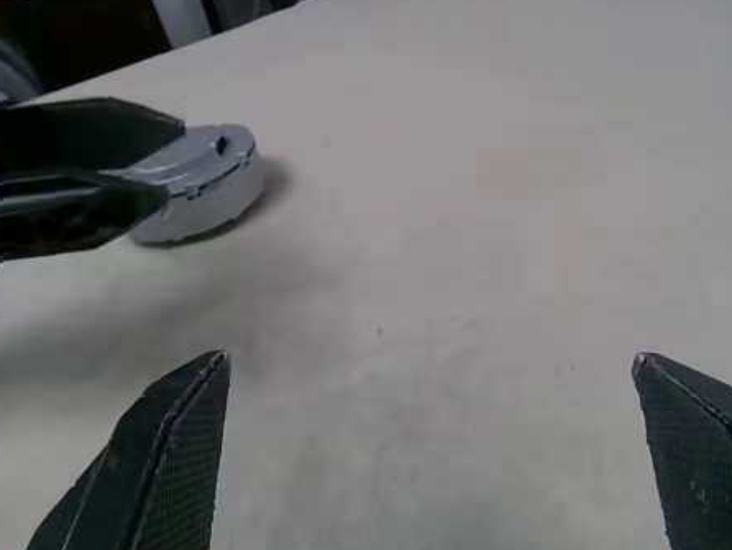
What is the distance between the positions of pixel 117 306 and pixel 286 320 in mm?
90

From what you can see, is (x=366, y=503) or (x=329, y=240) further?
(x=329, y=240)

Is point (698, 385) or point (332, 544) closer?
point (698, 385)

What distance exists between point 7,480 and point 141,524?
7.51 inches

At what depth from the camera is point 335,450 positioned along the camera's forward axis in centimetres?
20.0

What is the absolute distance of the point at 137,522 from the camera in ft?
0.219

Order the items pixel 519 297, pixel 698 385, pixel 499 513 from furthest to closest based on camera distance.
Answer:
pixel 519 297 → pixel 499 513 → pixel 698 385

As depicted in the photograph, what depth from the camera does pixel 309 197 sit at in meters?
0.338

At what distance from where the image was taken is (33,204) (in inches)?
7.31

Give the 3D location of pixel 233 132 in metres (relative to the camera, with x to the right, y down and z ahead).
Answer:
(-0.068, -0.074, 0.336)

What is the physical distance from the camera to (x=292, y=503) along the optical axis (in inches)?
7.40

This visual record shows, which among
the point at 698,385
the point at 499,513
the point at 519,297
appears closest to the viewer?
the point at 698,385

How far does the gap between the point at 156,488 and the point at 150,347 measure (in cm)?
20.1

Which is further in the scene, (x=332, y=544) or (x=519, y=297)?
(x=519, y=297)

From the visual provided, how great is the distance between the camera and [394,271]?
0.264 meters

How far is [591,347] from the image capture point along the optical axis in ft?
0.677

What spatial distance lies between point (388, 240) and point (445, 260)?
34mm

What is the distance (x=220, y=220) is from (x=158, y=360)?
0.298ft

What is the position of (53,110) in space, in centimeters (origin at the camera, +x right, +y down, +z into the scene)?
(-11.0, -5.8, 22.8)

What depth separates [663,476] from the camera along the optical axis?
93 mm

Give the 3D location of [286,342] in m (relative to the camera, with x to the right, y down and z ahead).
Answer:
(-0.030, 0.025, 0.245)

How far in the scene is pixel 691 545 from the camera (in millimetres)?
83

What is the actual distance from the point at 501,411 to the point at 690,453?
0.112m
